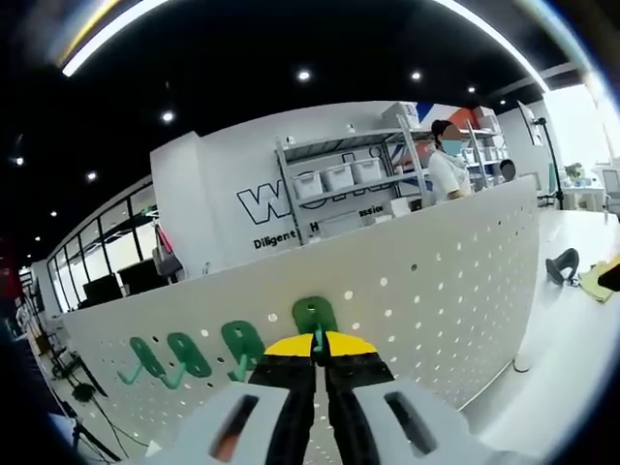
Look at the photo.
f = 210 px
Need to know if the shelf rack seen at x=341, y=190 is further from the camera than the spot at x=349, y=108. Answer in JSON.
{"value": false}
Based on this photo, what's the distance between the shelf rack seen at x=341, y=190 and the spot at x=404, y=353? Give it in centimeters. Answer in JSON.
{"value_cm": 196}
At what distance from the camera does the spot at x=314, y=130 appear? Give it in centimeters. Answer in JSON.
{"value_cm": 249}
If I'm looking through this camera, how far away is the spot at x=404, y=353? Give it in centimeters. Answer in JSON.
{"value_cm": 14}
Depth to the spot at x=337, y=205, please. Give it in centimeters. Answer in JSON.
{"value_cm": 261}
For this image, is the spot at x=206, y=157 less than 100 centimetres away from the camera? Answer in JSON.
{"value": false}
